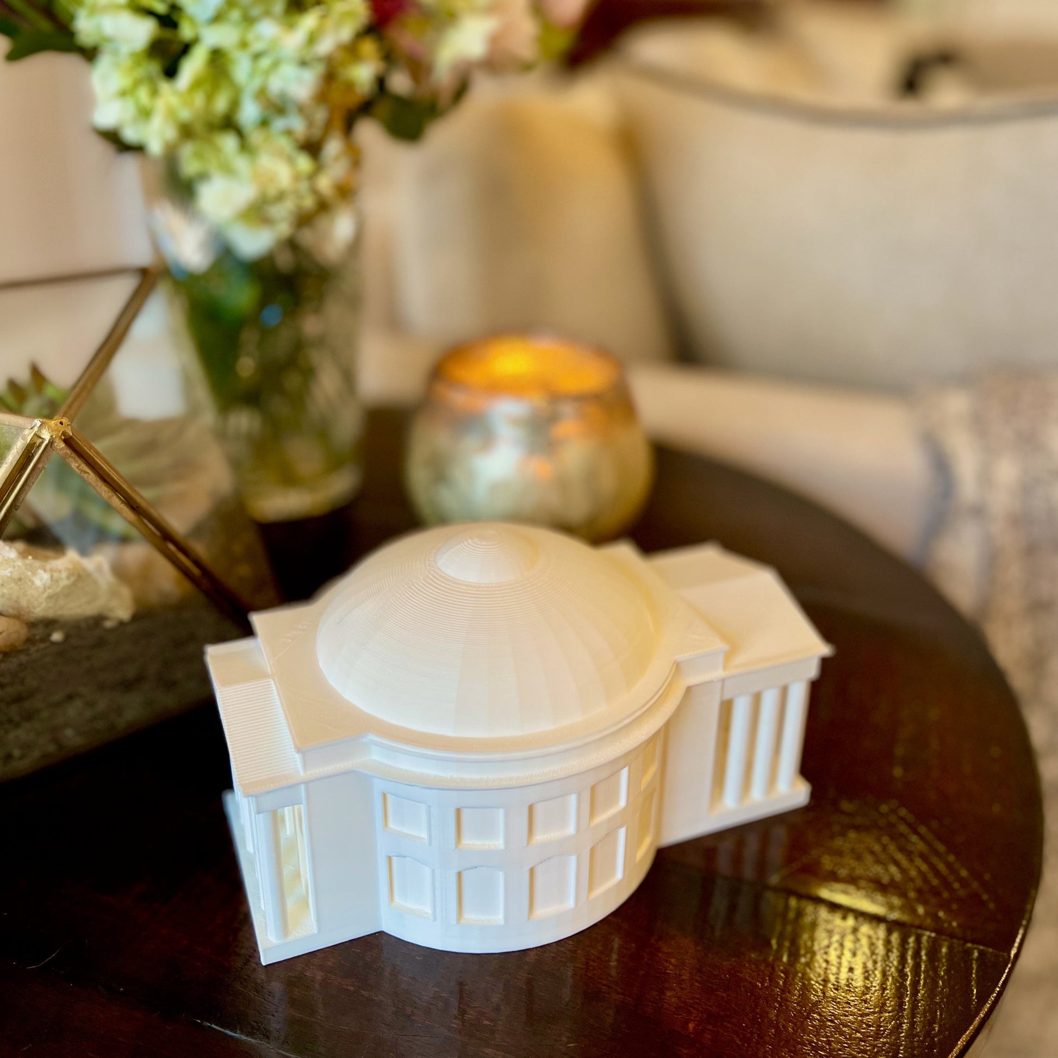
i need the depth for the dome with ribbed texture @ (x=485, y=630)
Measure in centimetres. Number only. 48.0
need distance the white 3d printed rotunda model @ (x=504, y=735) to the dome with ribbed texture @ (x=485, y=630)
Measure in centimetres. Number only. 3.2
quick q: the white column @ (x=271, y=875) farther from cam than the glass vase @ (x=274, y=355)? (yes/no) No
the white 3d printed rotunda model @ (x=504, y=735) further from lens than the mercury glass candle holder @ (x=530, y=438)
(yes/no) No
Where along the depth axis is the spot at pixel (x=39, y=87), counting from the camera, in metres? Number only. 0.829
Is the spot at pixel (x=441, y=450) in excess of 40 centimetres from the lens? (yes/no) Yes
